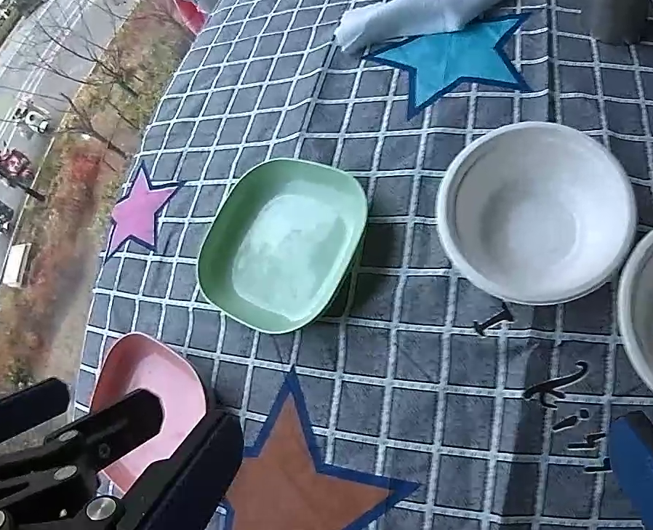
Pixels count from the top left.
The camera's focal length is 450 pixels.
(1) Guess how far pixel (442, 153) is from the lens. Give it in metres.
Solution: Looks like 0.322 metres.
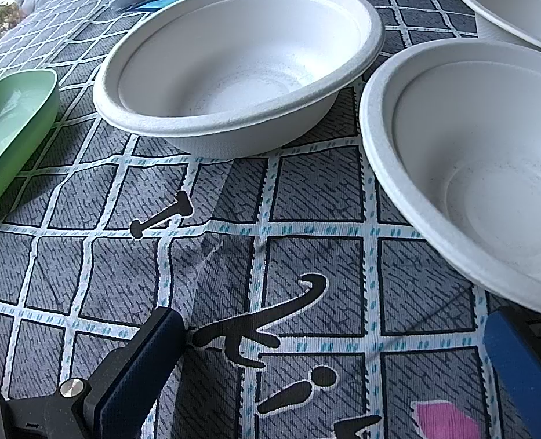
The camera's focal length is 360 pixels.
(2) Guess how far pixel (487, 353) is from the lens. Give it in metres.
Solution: Looks like 0.086 metres.
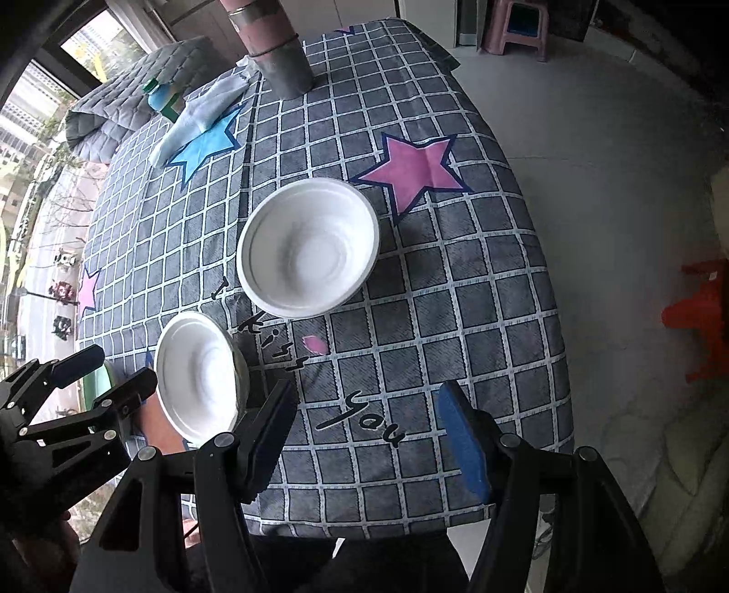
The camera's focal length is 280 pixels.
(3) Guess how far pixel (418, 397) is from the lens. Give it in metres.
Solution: Looks like 0.216 metres.
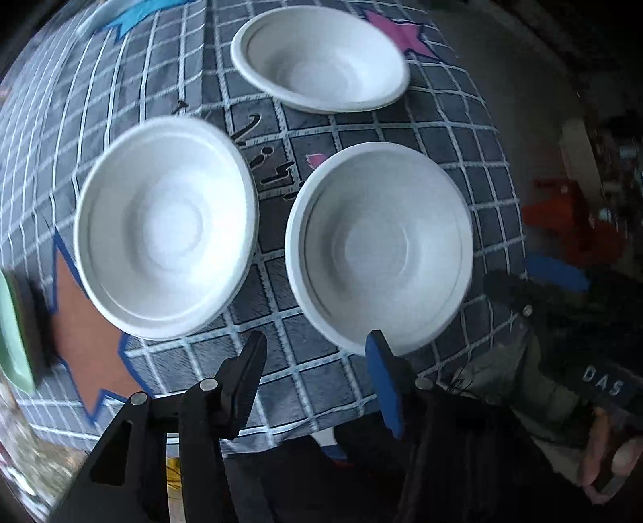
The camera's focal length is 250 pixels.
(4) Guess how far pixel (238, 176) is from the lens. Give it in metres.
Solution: Looks like 0.100 metres.
